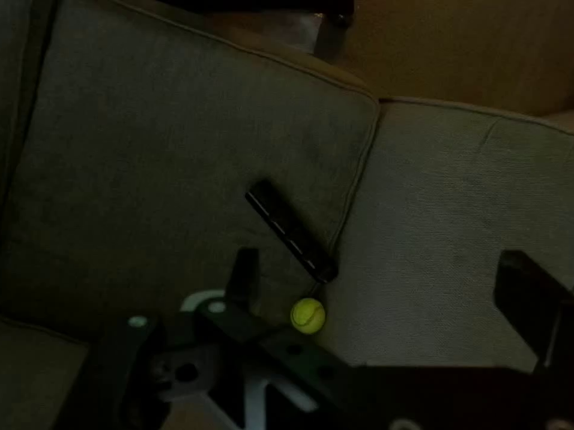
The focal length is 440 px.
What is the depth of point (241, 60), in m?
0.723
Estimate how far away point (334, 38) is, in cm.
115.6
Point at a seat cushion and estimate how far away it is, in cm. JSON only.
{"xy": [486, 183], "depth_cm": 60.0}
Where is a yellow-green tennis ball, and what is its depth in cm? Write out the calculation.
Position in the image: (307, 313)
Endpoints: (292, 307), (323, 323)
Apparent span = sqrt((323 - 292)**2 + (323 - 307)**2) = 35 px
Actual span ~ 6.2 cm
Depth = focal length * actual span / apparent span = 440 * 6.2 / 35 = 77.9 cm
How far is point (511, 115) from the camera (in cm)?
61.2
